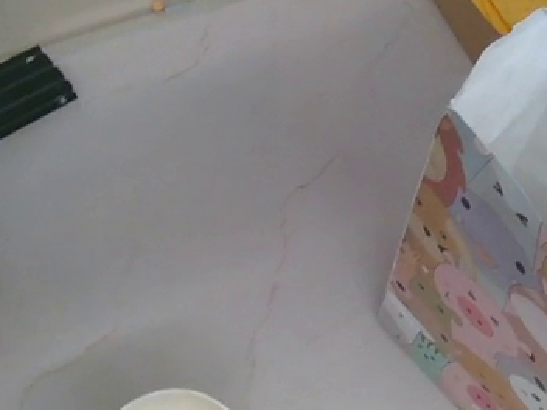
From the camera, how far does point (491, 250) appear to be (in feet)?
0.83

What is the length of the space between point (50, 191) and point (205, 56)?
19.5cm

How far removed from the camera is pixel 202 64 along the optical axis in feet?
1.99

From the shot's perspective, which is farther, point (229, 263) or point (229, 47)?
point (229, 47)

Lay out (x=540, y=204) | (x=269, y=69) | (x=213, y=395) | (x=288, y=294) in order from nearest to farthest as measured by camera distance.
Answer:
(x=540, y=204)
(x=213, y=395)
(x=288, y=294)
(x=269, y=69)

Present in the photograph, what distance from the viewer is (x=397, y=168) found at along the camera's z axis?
0.54 meters

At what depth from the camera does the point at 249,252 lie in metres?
0.50

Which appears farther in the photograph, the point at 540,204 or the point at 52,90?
the point at 52,90

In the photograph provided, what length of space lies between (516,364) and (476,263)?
2.58 inches

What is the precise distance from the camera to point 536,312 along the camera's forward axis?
24.6cm

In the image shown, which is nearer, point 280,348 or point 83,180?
point 280,348

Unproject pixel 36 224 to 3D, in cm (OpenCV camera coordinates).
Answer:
(-19.1, 1.7, 52.3)

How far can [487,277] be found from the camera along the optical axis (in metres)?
0.27

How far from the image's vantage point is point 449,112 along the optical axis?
9.37 inches

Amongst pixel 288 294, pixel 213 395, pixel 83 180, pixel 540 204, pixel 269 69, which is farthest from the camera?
pixel 269 69

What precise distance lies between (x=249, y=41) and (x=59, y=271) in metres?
0.28

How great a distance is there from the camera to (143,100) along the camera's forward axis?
58.6 cm

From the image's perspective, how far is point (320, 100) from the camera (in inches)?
22.94

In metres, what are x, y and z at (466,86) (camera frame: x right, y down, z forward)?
(0.080, -0.049, 0.248)

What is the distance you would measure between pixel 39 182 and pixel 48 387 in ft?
0.58

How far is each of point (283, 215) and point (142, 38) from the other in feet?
0.79

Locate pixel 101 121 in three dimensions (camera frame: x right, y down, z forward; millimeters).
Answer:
(-151, -73, 574)

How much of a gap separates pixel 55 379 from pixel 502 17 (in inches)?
19.40
